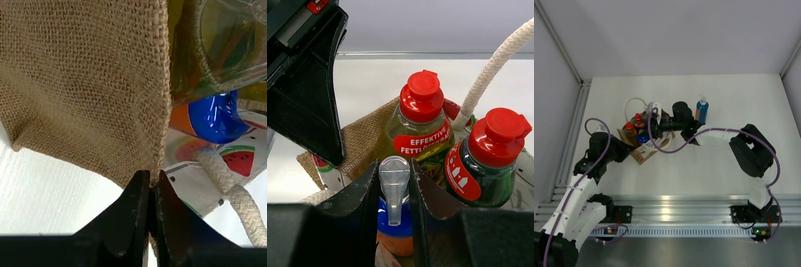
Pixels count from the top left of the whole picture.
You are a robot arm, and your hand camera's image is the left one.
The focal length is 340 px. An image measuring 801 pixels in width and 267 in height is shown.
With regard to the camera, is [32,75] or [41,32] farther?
[32,75]

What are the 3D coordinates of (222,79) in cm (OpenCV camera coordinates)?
(2.7, -1.6, 10.1)

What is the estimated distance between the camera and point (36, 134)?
211mm

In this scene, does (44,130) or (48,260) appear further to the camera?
(44,130)

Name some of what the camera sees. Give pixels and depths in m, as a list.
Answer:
- yellow-green bottle (239, 14): 0.087 m
- canvas bag (65, 57): 0.135 m

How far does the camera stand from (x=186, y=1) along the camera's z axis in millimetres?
90

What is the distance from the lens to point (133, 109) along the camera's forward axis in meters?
0.120

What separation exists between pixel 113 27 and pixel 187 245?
0.069 metres

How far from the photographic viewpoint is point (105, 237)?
78mm

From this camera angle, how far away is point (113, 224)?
0.288 feet

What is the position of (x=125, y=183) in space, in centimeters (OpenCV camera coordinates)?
(-0.4, 2.4, 16.0)

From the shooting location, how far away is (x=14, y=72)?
17.5 cm

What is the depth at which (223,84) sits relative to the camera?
0.103 metres

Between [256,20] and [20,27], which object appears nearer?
[256,20]

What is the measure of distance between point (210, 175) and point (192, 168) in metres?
0.012

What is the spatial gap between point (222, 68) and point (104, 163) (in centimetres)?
8.8

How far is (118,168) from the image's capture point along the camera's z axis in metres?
0.156

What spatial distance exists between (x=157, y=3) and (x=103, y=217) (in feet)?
0.194
